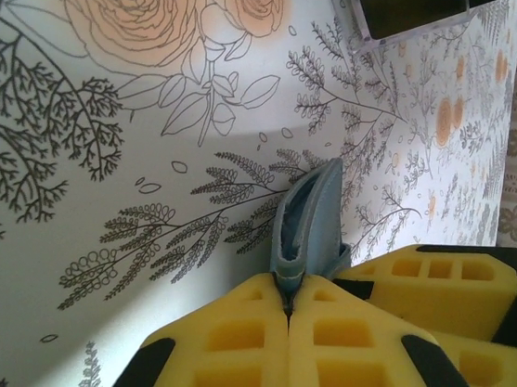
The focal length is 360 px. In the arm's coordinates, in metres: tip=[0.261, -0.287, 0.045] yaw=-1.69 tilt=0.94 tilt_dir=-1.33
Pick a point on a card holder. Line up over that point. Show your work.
Card holder: pixel (308, 220)
Spot straight below the gripper: (208, 265)
Offset right in the image ≈ 0.014 m
Offset up in the image ≈ 0.017 m
Image right, in the arm's axes = (cos(yaw), sin(yaw)) = (cos(-1.69), sin(-1.69)) = (-0.119, -0.993)
Image up, in the arm's axes = (-sin(yaw), cos(yaw)) = (0.993, -0.119)
Move = offset right * image right + offset up * image up = 0.014 * (-0.119, -0.993) + 0.017 * (0.993, -0.119) = (0.015, -0.016) m
Goal = tip + move = (0.261, -0.287) + (0.015, -0.016) = (0.276, -0.303) m
Distance to move = sqrt(0.015^2 + (-0.016)^2) = 0.022 m
Lined up to begin with (within 0.02 m)? 0.022 >= 0.02, so no
